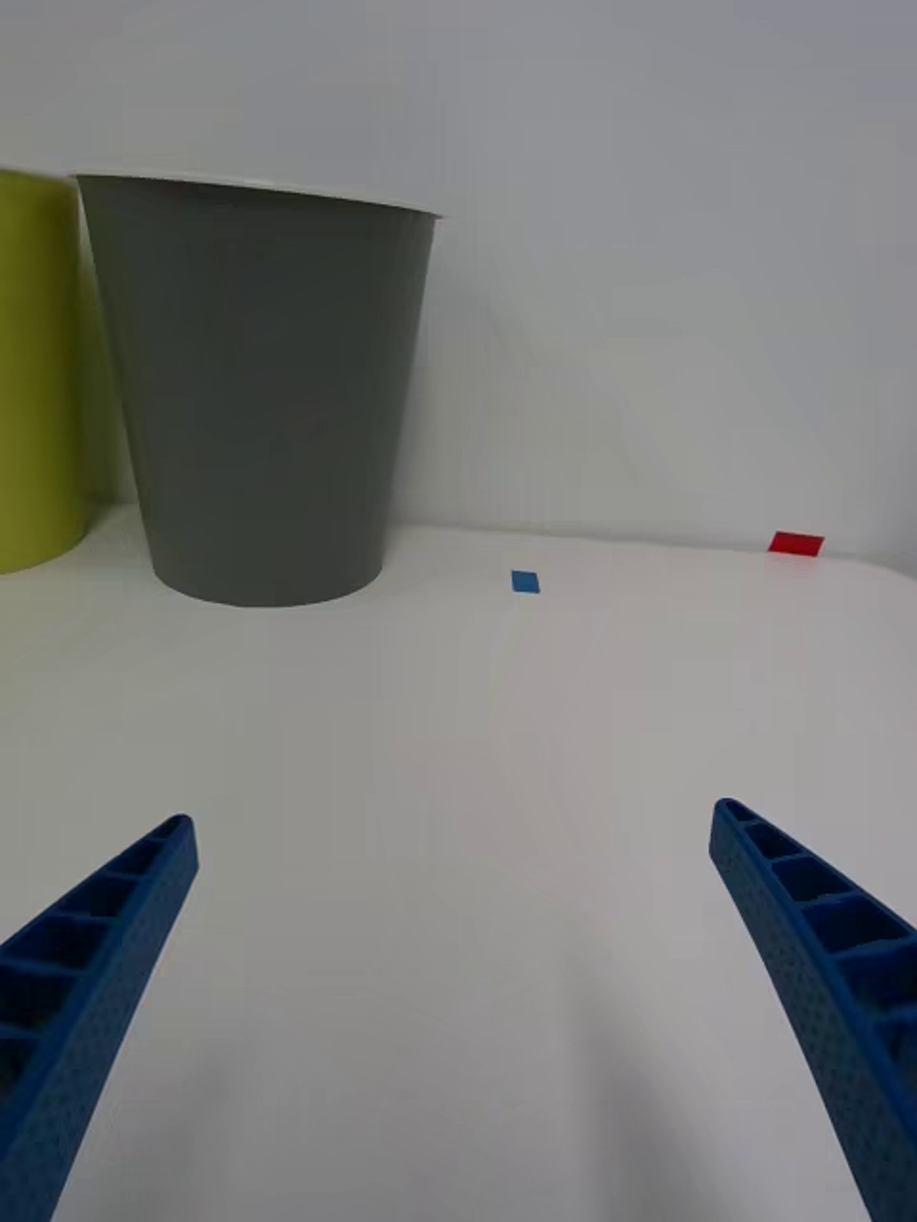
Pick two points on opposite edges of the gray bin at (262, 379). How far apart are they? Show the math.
Actual size: about 23.4 cm
Edges: (200, 597), (258, 187)
Size in the image = sqrt((258 - 200)^2 + (597 - 187)^2) = 414 px
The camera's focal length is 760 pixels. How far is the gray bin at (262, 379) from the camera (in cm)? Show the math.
Depth = focal length * actual size / size in the image = 760 * 23.4 / 414 = 43.0 cm
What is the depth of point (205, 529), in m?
0.44
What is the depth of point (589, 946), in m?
0.25
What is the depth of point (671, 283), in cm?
54.8
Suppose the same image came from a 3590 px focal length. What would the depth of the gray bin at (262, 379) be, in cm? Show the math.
Depth = focal length * actual size / size in the image = 3590 * 23.4 / 414 = 202.9 cm
